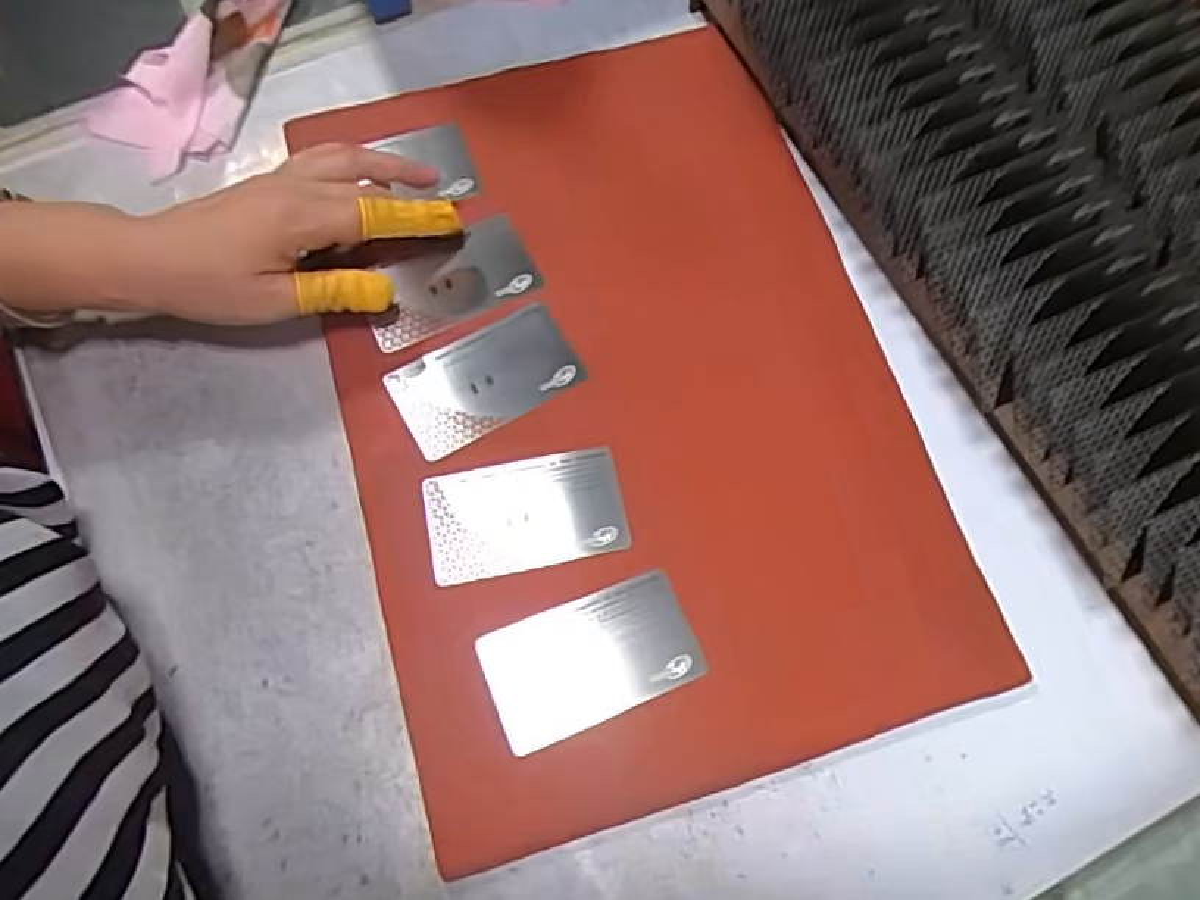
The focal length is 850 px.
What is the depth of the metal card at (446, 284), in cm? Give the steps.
Endpoints: (373, 331), (531, 258)
True size ~ 8.8 cm
Size in the image = sqrt((531 - 373)**2 + (331 - 258)**2) = 174 px
Depth = focal length * true size / size in the image = 850 * 8.8 / 174 = 43.0 cm
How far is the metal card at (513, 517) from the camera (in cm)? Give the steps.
Endpoints: (427, 534), (621, 496)
True size ~ 9.0 cm
Size in the image = sqrt((621 - 427)**2 + (534 - 496)**2) = 198 px
Depth = focal length * true size / size in the image = 850 * 9.0 / 198 = 38.6 cm
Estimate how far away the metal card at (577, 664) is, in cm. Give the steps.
Endpoints: (492, 701), (688, 620)
True size ~ 9.1 cm
Size in the image = sqrt((688 - 492)**2 + (701 - 620)**2) = 212 px
Depth = focal length * true size / size in the image = 850 * 9.1 / 212 = 36.5 cm
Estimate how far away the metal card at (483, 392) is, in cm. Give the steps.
Endpoints: (403, 423), (562, 335)
True size ~ 8.7 cm
Size in the image = sqrt((562 - 403)**2 + (423 - 335)**2) = 182 px
Depth = focal length * true size / size in the image = 850 * 8.7 / 182 = 40.6 cm
